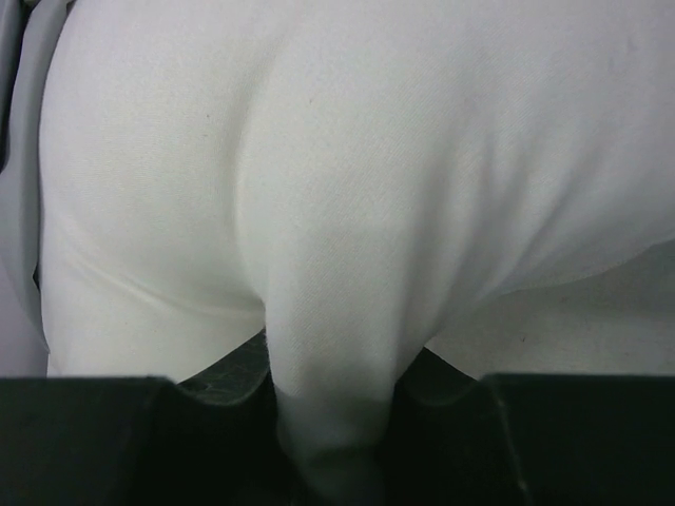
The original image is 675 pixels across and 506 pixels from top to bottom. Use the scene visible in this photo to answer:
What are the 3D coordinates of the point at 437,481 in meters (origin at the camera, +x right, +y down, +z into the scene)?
(0.014, 0.032, 0.057)

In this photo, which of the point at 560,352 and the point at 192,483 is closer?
the point at 192,483

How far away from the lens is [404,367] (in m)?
0.082

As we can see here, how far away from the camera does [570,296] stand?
260 millimetres

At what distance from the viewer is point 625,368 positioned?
9.55 inches

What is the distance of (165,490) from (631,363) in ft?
0.924

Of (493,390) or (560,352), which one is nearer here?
(493,390)

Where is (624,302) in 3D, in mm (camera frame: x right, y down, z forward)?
(172, 30, 245)

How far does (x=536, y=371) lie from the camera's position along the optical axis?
0.882 ft

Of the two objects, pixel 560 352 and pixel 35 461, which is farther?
pixel 560 352

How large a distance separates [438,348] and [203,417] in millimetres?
282

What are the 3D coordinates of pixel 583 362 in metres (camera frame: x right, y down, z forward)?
(0.154, 0.069, 0.255)

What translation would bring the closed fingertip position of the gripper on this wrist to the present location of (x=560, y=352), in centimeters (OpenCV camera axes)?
(14.6, 4.6, 11.3)

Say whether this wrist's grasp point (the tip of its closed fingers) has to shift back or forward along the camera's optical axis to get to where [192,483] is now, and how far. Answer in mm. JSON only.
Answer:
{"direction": "back", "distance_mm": 105}

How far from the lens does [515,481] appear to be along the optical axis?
3.4 centimetres

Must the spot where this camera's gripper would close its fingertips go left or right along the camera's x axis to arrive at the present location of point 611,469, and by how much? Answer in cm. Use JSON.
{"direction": "right", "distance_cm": 2.2}

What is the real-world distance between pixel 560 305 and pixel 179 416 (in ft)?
0.901

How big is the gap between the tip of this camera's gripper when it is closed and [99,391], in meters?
0.118

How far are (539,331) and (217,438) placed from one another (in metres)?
0.266

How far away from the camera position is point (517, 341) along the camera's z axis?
0.907 feet

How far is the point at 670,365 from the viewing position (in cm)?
23.1

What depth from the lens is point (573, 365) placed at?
0.846ft

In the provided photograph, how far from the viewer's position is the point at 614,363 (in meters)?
0.246
